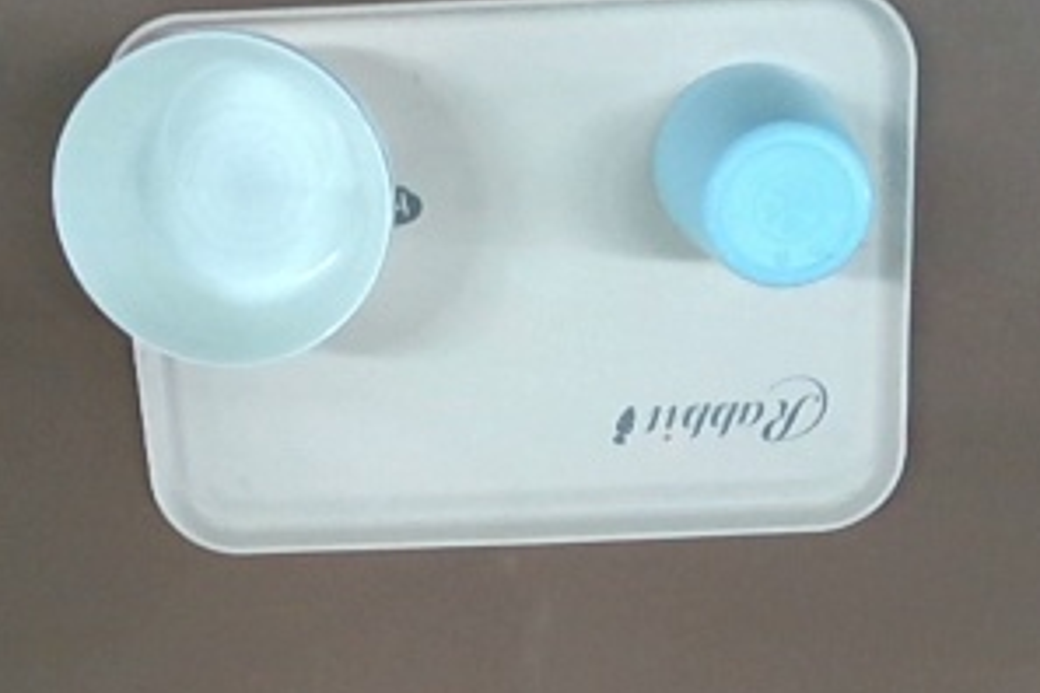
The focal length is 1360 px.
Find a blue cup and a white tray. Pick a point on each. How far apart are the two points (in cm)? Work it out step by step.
Blue cup: at (761, 169), depth ≈ 42.1 cm
White tray: at (551, 372), depth ≈ 55.1 cm
Gap in the image plane ≈ 9.3 cm
Depth gap = 55.1 - 42.1 = 13.0 cm
Distance = sqrt(gap in the image plane^2 + depth gap^2) = sqrt(9.3^2 + 13.0^2) = 16.0 cm
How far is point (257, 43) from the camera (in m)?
0.48
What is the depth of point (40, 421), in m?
0.56
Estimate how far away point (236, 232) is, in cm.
52.5
